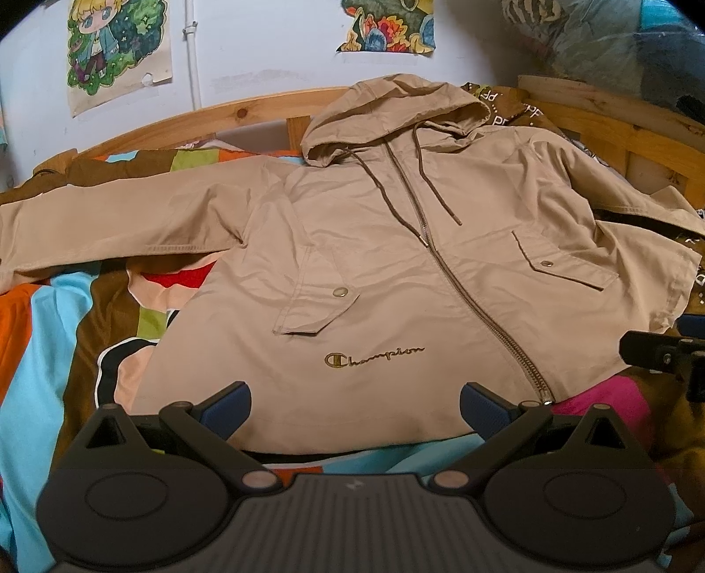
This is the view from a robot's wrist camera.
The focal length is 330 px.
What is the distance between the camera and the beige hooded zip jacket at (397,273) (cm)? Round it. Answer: roughly 36 centimetres
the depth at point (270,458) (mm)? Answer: roughly 186 millimetres
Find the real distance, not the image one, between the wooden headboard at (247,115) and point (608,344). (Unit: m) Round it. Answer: roughly 0.67 metres
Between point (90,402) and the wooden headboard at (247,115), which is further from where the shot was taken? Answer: the wooden headboard at (247,115)
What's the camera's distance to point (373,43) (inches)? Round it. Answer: roughly 22 inches
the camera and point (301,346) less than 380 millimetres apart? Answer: yes
